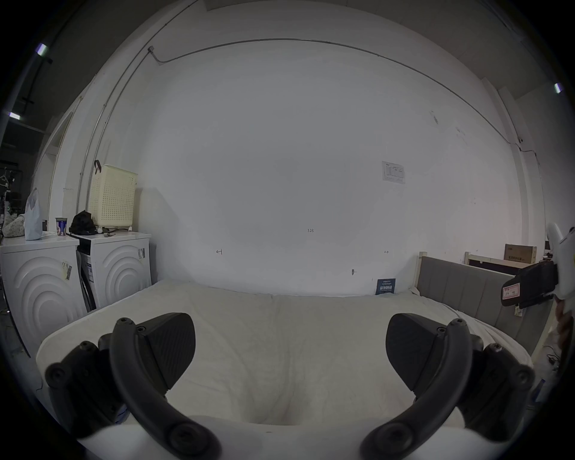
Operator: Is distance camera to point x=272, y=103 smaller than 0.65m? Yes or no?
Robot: no
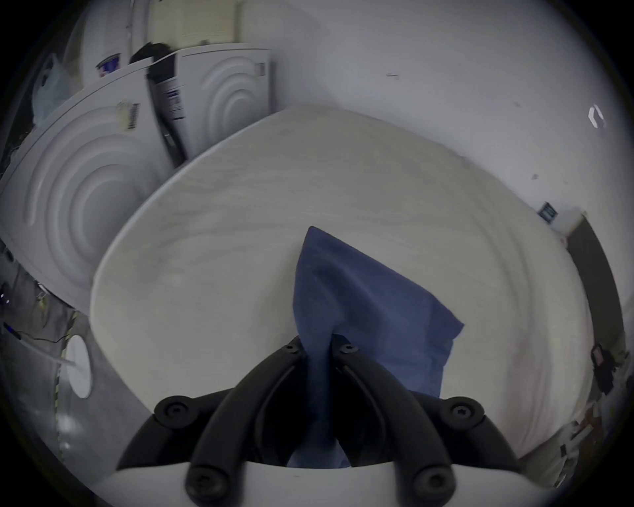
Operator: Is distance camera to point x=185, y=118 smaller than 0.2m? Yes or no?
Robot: no
